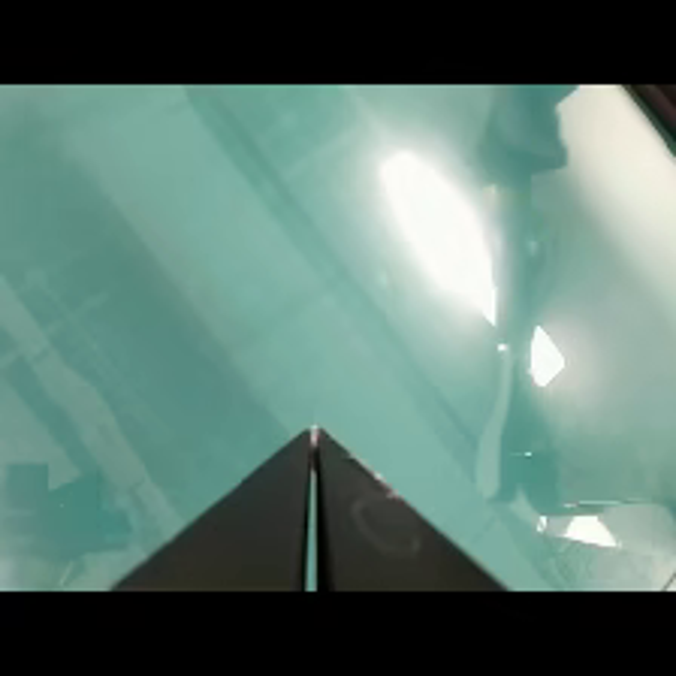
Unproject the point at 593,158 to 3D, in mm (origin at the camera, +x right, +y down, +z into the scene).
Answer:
(255, -176, 664)

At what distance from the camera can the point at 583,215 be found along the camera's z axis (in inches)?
25.19

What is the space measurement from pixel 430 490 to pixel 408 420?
0.165 ft

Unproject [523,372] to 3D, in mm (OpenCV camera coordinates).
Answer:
(163, 18, 569)

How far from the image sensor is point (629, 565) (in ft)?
1.832

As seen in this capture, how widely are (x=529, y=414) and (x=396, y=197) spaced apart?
198 mm

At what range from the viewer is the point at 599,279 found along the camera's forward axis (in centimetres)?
62.5

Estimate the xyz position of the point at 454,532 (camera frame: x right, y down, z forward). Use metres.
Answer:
(0.097, 0.128, 0.508)

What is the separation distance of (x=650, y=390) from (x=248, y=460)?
36.3 cm

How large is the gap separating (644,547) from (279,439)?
0.315 meters

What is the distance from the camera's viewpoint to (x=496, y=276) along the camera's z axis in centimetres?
58.5

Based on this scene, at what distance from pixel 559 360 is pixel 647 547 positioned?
0.527ft

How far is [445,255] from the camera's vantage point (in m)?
0.568

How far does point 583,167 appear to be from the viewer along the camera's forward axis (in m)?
0.657

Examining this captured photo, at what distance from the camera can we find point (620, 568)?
0.554 metres

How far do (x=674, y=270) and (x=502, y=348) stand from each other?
0.215 m

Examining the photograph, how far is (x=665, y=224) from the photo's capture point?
0.674 meters

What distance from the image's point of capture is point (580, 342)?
0.599 metres

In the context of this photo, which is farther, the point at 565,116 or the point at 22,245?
the point at 565,116
